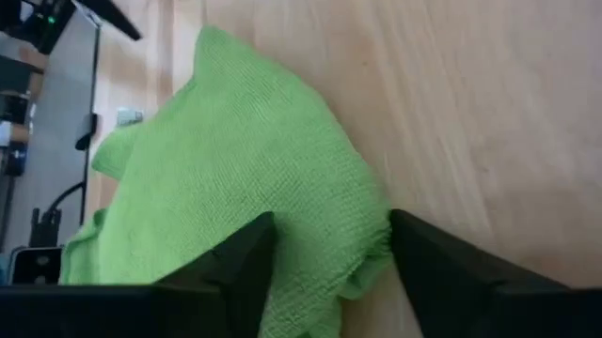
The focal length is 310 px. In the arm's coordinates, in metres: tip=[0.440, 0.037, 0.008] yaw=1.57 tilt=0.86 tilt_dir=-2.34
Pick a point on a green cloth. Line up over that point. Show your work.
Green cloth: at (241, 153)
Going straight down, the gripper lands at: (331, 223)
Offset right in the image ≈ -0.039 m
Offset up in the image ≈ 0.030 m
Image right, in the arm's axes = (cos(yaw), sin(yaw)) = (cos(1.57), sin(1.57)) = (0.001, 1.000)
Image up, in the arm's axes = (-sin(yaw), cos(yaw)) = (-1.000, 0.001)
Move = offset right × image right + offset up × image up = -0.039 × (0.001, 1.000) + 0.030 × (-1.000, 0.001) = (-0.030, -0.039) m
New position = tip + move = (0.440, 0.037) + (-0.030, -0.039) = (0.410, -0.002) m
Length of the move = √((-0.030)² + (-0.039)²) = 0.049 m
Lined up to begin with (within 0.02 m)? 0.049 ≥ 0.02, so no
